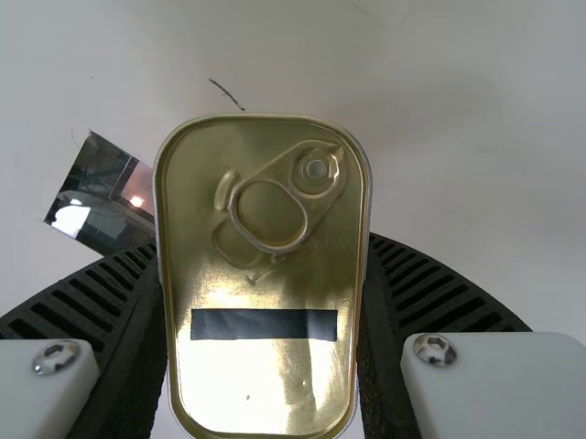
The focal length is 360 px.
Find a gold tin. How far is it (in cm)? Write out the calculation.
Position in the image: (275, 371)
Edges: (160, 276), (364, 276)
Span in pixels = 364 - 160 = 204 px
Real span: about 5.1 cm
Distance = focal length * real span / span in pixels = 360 * 5.1 / 204 = 9.0 cm
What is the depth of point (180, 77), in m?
0.180
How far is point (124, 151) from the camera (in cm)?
19.0
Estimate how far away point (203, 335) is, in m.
0.092
